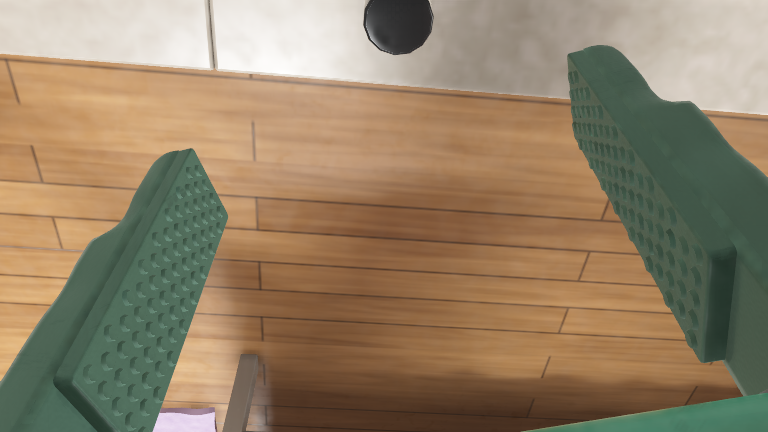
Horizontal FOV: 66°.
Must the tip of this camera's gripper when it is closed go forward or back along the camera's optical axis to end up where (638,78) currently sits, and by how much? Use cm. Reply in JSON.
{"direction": "back", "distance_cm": 3.2}

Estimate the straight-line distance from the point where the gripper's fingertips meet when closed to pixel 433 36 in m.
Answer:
0.122

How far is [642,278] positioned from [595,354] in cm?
27.5

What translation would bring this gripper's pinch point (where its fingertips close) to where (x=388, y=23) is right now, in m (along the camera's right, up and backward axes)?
(0.002, 0.037, -0.028)

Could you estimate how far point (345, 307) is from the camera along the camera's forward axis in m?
1.454

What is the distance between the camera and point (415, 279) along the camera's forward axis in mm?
1402

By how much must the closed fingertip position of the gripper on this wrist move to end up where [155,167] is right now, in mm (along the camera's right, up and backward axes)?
(-53, -8, 7)

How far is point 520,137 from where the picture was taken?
3.877 feet

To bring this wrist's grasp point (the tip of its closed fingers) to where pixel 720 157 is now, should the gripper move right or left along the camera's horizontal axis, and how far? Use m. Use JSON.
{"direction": "right", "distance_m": 0.050}

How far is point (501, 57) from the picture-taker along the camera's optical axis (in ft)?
0.842

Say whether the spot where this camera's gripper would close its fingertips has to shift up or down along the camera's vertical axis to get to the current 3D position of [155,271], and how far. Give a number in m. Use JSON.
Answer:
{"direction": "down", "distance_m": 0.030}

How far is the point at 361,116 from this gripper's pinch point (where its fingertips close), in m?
1.022

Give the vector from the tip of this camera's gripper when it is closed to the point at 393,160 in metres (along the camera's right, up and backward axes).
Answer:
(0.020, 0.095, -1.065)

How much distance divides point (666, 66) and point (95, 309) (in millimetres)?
250

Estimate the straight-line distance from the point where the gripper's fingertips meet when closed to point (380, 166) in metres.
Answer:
1.076

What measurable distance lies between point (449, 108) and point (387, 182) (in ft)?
0.681

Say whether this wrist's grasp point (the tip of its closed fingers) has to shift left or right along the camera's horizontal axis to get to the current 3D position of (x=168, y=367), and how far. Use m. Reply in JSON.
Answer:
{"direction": "left", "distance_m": 0.041}

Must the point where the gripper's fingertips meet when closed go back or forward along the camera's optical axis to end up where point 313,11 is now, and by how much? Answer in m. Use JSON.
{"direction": "forward", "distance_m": 0.099}

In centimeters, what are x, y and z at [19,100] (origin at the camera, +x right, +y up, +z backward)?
(-69.7, 22.1, -112.4)

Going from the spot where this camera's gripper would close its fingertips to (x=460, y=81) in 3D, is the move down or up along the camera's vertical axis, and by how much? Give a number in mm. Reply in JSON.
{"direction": "up", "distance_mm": 41}
